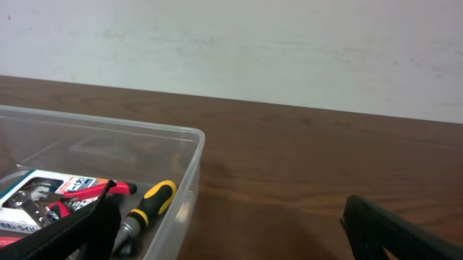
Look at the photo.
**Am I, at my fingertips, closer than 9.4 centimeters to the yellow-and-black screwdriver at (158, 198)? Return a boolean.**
False

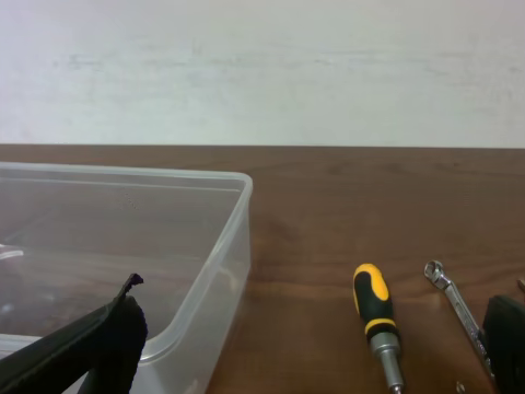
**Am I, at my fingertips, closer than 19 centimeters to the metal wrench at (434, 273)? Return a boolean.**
False

